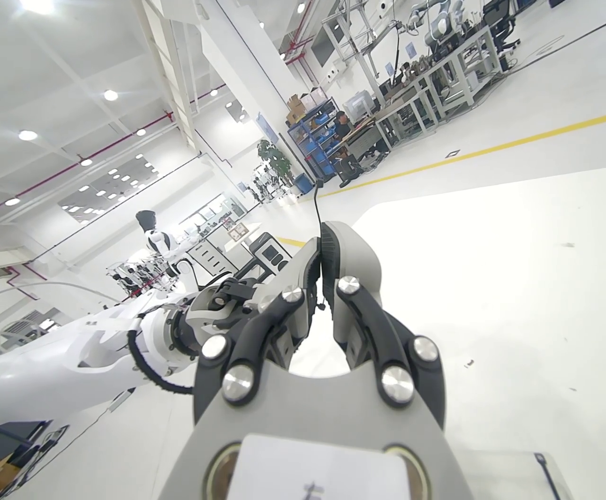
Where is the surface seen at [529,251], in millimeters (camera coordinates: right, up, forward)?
(298, -25, 302)

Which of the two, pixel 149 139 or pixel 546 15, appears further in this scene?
pixel 149 139

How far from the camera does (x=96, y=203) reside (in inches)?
206.72

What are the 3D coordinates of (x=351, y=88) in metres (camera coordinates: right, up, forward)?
(0.669, 3.251, 4.695)

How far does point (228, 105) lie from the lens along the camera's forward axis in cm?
591.9

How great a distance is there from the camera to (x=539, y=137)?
166.1cm

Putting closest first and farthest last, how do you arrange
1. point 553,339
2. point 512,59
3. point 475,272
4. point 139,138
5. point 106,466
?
point 553,339
point 475,272
point 106,466
point 512,59
point 139,138

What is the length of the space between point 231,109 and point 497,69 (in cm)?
597.5

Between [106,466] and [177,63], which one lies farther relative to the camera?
[177,63]

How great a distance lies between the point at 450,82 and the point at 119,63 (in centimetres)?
611.9

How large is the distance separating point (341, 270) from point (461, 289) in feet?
1.011

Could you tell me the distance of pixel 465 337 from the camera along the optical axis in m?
0.266

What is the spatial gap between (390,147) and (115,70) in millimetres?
5628

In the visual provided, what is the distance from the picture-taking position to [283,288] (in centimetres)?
9.1

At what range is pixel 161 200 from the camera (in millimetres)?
5641

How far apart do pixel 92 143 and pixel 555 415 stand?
7741mm

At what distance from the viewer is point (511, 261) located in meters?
0.306

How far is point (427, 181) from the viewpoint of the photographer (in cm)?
224.0

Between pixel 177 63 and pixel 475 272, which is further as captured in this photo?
pixel 177 63

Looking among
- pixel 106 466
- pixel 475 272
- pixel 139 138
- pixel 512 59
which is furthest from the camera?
pixel 139 138

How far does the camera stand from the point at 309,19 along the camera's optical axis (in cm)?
516.0

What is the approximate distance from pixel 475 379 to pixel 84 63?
6390 mm

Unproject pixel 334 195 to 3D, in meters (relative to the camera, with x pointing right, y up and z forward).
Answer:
(0.253, 0.720, 4.010)
